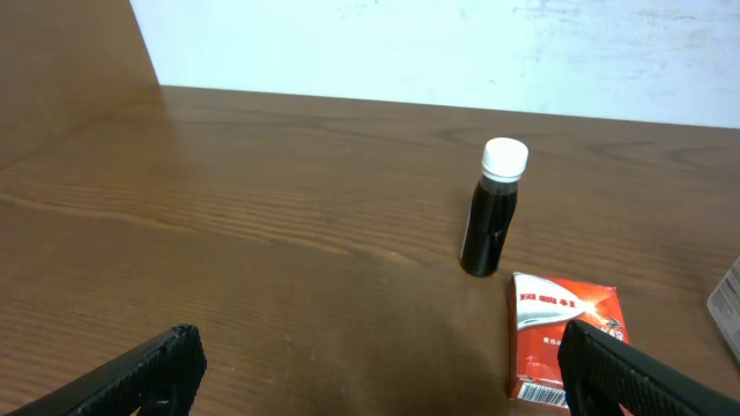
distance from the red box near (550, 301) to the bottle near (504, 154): 4 inches
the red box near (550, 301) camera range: 10 inches
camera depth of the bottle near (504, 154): 10 inches
